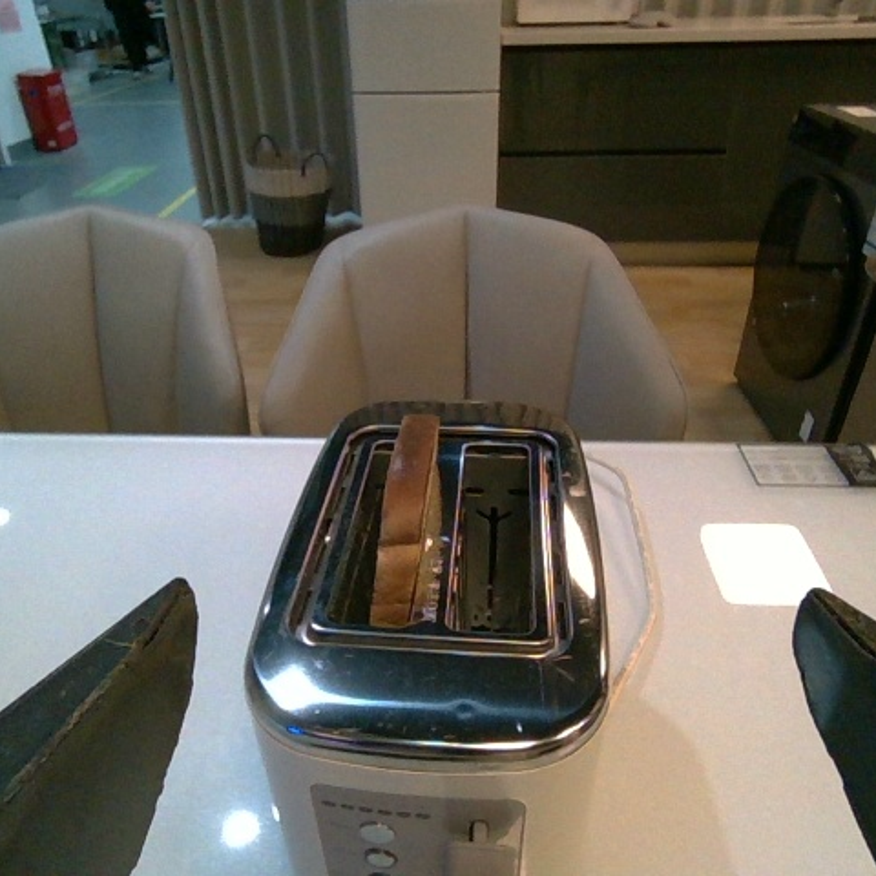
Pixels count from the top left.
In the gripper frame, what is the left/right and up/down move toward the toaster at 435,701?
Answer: 0.8 cm to the left and 15.3 cm down.
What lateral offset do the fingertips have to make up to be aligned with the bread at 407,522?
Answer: Probably 2.1 cm to the left.
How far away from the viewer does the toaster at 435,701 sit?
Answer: Around 27.7 cm.
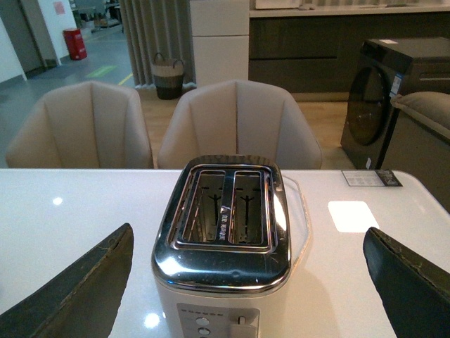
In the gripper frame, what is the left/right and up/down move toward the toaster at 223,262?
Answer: 1.0 cm to the left and 15.3 cm down.
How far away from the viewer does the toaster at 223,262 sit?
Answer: Around 28.6 cm.
